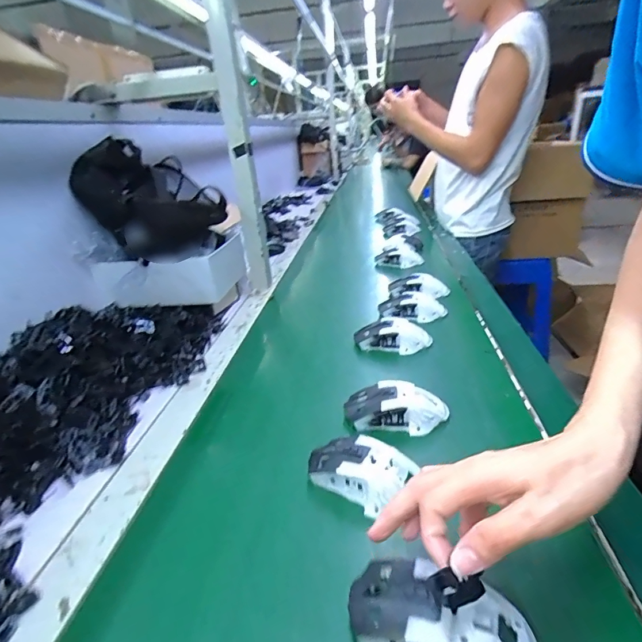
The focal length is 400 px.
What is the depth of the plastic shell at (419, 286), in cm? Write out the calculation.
Opposite edges: (388, 284), (450, 289)
Physical size ≈ 12.4 cm
Apparent size = √((450 − 388)² + (289 − 284)²) = 62 px
Distance = focal length × physical size / apparent size = 400 × 12.4 / 62 = 80.0 cm
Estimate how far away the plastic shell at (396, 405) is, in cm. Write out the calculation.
Opposite edges: (344, 404), (449, 412)
Physical size ≈ 12.2 cm
Apparent size = √((449 − 344)² + (412 − 404)²) = 105 px
Distance = focal length × physical size / apparent size = 400 × 12.2 / 105 = 46.5 cm
